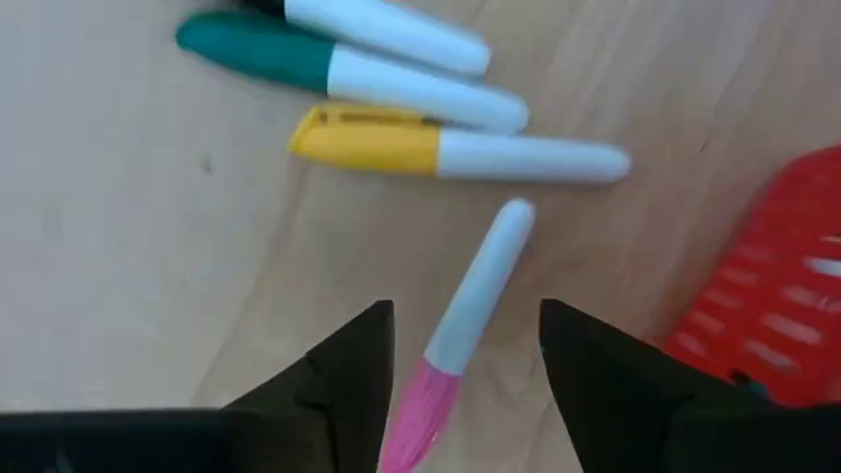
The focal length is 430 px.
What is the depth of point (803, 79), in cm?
12.0
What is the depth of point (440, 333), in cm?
12.9
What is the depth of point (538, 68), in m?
0.12
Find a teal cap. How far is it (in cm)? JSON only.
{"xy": [243, 40], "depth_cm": 10.9}
